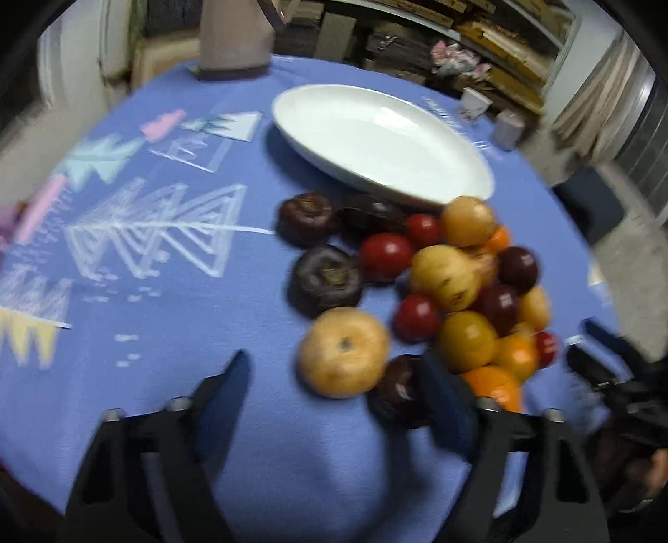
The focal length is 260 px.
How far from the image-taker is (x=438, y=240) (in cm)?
17.0

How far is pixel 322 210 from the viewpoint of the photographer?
6.40 inches

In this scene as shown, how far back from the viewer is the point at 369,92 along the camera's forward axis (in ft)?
0.962

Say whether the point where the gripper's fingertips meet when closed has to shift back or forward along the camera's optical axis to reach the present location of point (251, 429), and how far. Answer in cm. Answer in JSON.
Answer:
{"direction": "back", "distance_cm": 2.6}

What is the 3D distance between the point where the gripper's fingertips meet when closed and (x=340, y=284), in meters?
0.035

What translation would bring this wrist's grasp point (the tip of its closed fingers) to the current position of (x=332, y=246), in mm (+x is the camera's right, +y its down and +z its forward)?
(-1, -56, 15)

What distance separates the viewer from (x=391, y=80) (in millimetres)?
520

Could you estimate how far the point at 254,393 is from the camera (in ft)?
0.376

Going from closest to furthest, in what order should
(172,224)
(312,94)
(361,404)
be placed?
1. (361,404)
2. (172,224)
3. (312,94)

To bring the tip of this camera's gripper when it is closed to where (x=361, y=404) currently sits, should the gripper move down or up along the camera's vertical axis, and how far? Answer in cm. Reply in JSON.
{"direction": "down", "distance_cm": 2.8}

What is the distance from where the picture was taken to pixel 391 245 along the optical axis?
0.488 feet

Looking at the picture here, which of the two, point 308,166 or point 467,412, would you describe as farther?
point 308,166

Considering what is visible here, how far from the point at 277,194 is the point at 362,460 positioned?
0.189m

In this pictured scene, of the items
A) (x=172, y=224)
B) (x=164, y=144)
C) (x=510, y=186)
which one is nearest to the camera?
(x=172, y=224)

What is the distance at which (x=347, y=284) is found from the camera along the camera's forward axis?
13.8 cm

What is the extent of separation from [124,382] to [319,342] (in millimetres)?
111

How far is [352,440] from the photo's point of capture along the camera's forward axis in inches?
4.41

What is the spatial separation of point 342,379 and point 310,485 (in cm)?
5.8

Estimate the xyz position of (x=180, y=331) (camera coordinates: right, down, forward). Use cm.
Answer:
(-8.4, 2.5, 12.1)

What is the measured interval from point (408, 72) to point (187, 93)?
1.305 metres

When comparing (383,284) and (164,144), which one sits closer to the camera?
(383,284)

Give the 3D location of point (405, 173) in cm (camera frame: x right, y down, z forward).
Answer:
(7.2, -11.4, 23.8)

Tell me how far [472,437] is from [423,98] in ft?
2.233

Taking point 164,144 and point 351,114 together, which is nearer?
point 164,144

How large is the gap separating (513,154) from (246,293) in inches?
26.09

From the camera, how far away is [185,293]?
0.132 m

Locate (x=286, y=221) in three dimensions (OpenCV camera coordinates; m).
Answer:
(-0.031, -0.040, 0.156)
